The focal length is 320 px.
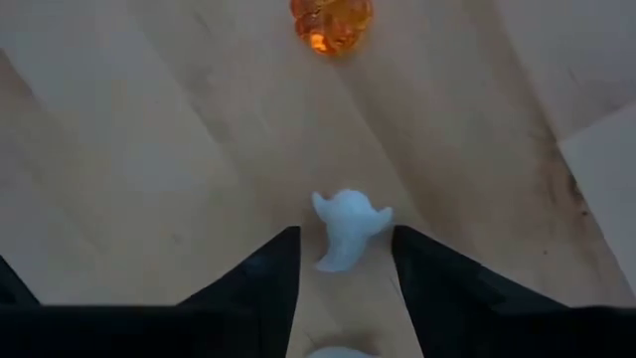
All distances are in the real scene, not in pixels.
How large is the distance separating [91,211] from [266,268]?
0.256ft

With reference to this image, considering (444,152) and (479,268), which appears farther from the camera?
(444,152)

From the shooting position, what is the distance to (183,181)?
0.344 feet

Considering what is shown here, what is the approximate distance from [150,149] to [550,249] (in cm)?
12.9

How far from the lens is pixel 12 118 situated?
106 mm

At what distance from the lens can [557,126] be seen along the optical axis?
3.56 inches

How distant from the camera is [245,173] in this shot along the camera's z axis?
10.2cm

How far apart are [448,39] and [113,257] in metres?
0.13

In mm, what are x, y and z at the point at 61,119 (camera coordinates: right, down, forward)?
(-85, -20, 104)

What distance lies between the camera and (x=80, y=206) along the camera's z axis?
111 mm

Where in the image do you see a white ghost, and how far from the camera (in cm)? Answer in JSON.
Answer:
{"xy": [348, 229], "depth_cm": 10.3}

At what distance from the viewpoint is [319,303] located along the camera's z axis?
0.360 feet

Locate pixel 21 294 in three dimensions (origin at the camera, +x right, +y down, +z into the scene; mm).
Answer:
(-113, 43, 121)

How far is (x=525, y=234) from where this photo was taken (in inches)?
3.85

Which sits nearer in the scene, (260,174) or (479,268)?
(479,268)

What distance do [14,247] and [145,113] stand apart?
0.244ft

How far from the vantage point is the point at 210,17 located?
9.3 cm

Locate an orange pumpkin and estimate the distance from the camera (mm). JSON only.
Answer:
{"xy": [332, 23], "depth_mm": 85}
